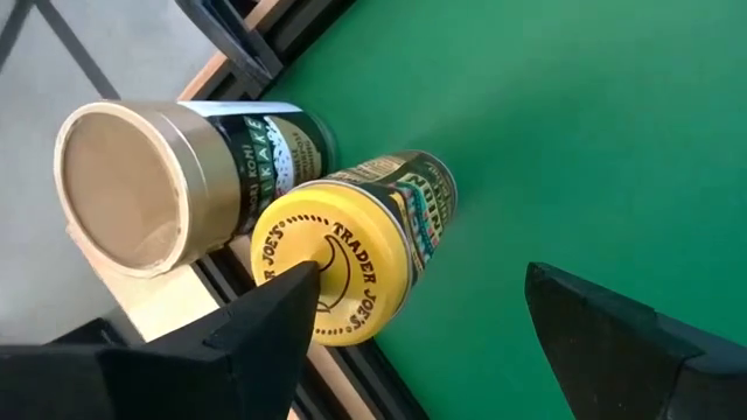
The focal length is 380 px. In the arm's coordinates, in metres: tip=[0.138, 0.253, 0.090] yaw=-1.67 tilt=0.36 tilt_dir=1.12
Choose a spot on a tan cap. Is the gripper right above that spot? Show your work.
Tan cap: pixel (123, 186)
Where the gripper would land: (411, 279)
Gap right in the picture: about -0.085 m
Gap up in the picture: about 0.027 m
Picture right, in the arm's axes = (cos(yaw), sin(yaw)) = (cos(-1.67), sin(-1.67)) = (-0.099, -0.995)
Picture up, in the arm's axes = (-sin(yaw), cos(yaw)) = (0.995, -0.099)
Move = gap right * picture right + gap up * picture up = -0.085 * (-0.099, -0.995) + 0.027 * (0.995, -0.099) = (0.035, 0.082) m
New position = tip + move = (0.138, 0.253) + (0.035, 0.082) = (0.173, 0.335) m
Length of the move = sqrt(0.035^2 + 0.082^2) = 0.089 m
Lined up (within 0.02 m)? 0.089 >= 0.02, so no
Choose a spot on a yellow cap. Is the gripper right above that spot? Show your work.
Yellow cap: pixel (339, 263)
Where the gripper would land: (411, 279)
Gap right in the picture: about -0.014 m
Gap up in the picture: about 0.010 m
Picture right, in the arm's axes = (cos(yaw), sin(yaw)) = (cos(-1.67), sin(-1.67)) = (-0.099, -0.995)
Picture up, in the arm's axes = (-sin(yaw), cos(yaw)) = (0.995, -0.099)
Move = gap right * picture right + gap up * picture up = -0.014 * (-0.099, -0.995) + 0.010 * (0.995, -0.099) = (0.011, 0.013) m
New position = tip + move = (0.138, 0.253) + (0.011, 0.013) = (0.149, 0.266) m
Length of the move = sqrt(0.011^2 + 0.013^2) = 0.017 m
Lined up (within 0.02 m)? 0.017 < 0.02, so yes
